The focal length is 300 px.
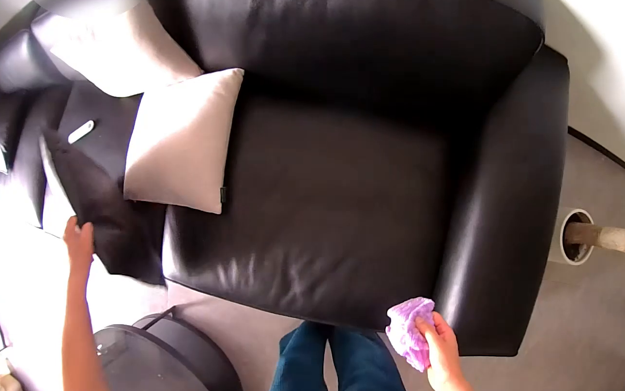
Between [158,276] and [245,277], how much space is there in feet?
1.001

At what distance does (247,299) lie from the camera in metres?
0.857

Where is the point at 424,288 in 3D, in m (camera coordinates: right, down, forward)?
(0.334, 0.280, 0.822)

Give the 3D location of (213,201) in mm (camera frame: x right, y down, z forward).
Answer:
(-273, 10, 789)

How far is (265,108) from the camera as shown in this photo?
2.840ft

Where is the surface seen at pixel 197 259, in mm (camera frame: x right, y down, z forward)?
(-379, 192, 902)

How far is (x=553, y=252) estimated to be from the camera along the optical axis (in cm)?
92.9

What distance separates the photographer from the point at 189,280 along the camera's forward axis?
0.913 m

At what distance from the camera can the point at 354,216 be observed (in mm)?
837

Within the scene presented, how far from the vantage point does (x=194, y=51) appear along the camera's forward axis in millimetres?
777

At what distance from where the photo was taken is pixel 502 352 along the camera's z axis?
654 mm

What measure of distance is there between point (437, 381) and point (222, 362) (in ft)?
4.155

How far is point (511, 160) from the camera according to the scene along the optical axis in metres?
0.604

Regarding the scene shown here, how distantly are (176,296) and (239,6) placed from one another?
131.6 cm

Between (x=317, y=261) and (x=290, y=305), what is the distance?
16.2 centimetres

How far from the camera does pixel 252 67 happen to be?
2.597 ft

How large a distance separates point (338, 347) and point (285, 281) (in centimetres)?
40.6
